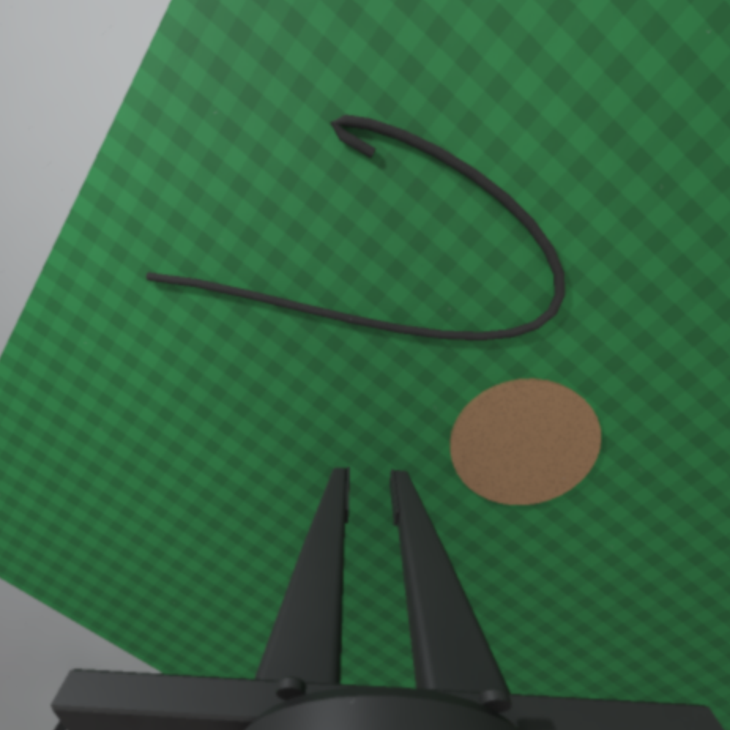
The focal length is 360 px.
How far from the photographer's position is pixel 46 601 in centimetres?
33.3

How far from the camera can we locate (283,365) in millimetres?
239

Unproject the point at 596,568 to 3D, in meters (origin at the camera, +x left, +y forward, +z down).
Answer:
(-0.173, 0.296, 0.151)

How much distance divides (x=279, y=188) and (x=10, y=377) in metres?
0.243

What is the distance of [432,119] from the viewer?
18.5cm

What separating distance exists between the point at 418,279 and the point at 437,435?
0.358 ft

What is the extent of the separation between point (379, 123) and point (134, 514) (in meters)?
0.335

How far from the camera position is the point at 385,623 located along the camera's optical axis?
1.071 ft

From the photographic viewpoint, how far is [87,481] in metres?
0.280

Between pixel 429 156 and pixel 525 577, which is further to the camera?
pixel 525 577

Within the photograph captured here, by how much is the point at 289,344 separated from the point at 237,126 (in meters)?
0.129

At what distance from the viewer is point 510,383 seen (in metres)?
0.237

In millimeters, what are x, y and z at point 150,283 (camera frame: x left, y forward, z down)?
(140, 220, -54)

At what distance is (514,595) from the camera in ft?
1.015

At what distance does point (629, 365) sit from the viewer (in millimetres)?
235

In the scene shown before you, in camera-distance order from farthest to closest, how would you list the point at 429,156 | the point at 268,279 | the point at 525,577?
the point at 525,577, the point at 268,279, the point at 429,156
